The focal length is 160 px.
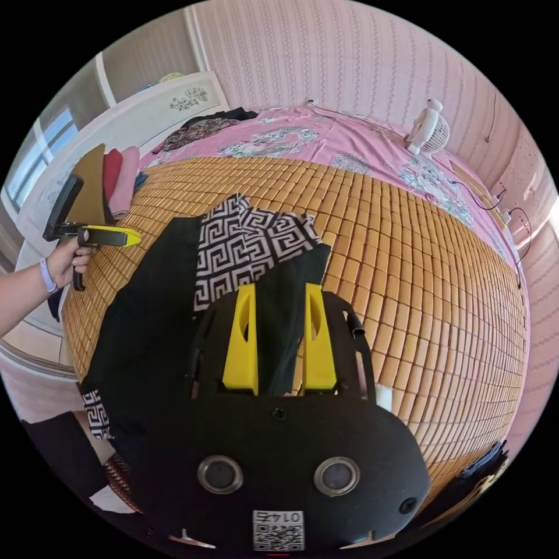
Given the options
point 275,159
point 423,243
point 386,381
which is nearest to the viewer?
point 386,381

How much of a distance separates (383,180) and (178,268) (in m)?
0.495

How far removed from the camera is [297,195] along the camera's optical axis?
0.972 feet

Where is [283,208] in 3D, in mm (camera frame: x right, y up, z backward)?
(6, 143, -284)

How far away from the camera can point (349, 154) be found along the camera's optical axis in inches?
14.52

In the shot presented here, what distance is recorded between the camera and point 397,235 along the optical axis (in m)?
0.240

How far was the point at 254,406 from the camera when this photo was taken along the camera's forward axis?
0.046 meters

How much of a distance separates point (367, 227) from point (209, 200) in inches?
13.17

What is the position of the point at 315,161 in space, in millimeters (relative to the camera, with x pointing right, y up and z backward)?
(94, 331, -356)

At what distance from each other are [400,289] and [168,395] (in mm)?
366

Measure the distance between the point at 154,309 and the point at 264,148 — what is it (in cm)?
55.2

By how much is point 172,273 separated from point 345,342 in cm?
27.4

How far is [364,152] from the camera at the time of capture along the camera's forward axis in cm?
37.6

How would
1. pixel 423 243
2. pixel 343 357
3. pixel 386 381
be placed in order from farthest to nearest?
1. pixel 423 243
2. pixel 386 381
3. pixel 343 357

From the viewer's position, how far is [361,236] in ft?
0.800

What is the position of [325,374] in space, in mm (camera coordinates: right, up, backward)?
(19, -37, -61)

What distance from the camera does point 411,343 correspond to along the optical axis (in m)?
0.172

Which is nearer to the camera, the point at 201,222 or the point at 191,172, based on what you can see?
the point at 201,222

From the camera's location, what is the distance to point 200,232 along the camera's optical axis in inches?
10.40

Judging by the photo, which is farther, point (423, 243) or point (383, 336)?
point (423, 243)

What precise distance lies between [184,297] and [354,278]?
249 mm

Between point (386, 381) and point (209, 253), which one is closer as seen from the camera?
point (386, 381)

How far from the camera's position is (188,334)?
7.82 inches
